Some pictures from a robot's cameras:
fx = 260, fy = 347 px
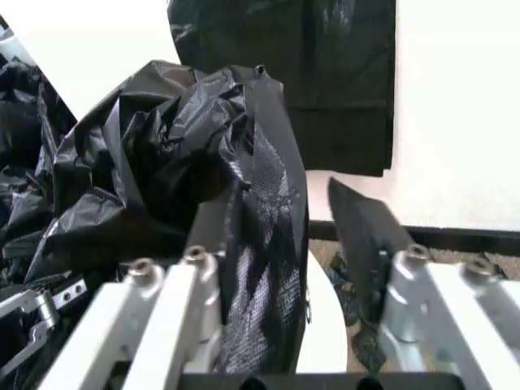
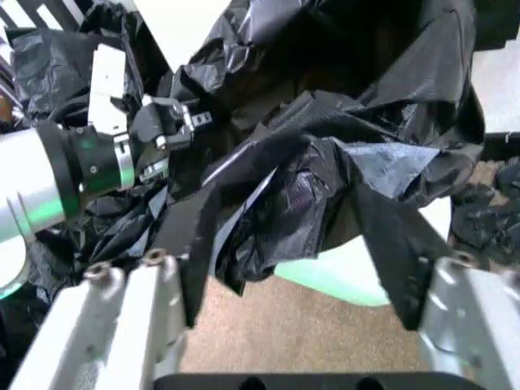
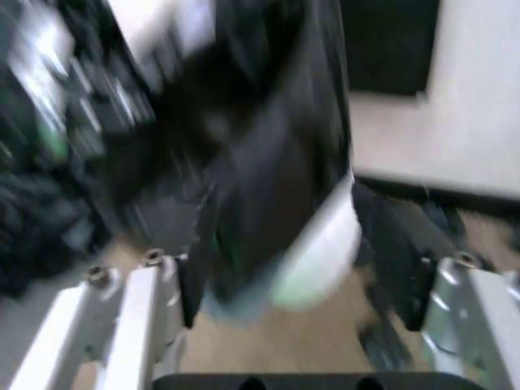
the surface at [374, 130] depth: 52.6 centimetres.
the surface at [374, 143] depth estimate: 54.2 centimetres.
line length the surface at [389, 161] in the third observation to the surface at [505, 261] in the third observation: 22.7 centimetres.
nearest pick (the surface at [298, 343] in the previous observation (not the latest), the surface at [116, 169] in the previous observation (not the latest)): The surface at [116, 169] in the previous observation (not the latest).
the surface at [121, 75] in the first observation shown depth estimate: 55.1 centimetres.
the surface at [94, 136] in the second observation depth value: 24.5 centimetres.
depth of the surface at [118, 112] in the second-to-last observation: 26.1 centimetres.
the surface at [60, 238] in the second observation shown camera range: 73.4 centimetres.
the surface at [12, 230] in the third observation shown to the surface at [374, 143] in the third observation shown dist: 93.7 centimetres.
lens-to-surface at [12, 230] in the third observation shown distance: 71.4 centimetres.
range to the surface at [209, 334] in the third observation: 54.4 centimetres.
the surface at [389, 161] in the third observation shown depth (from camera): 54.6 centimetres.
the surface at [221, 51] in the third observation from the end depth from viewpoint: 40.0 centimetres.
